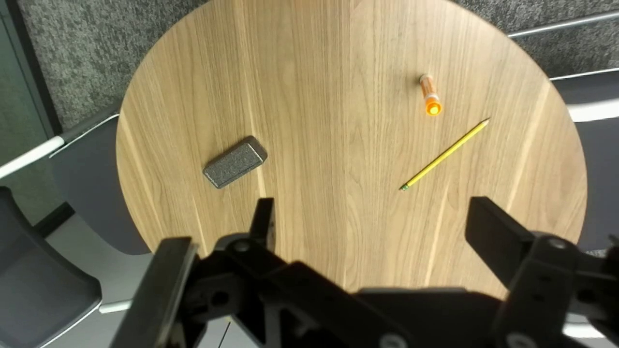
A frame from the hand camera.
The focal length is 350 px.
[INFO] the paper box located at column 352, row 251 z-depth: not in the image
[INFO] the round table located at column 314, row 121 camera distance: 61.1 centimetres
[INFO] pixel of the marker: column 428, row 90
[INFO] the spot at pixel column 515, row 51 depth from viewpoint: 49.0 centimetres
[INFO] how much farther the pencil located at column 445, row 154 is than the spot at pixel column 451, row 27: 9.7 centimetres
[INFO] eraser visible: yes
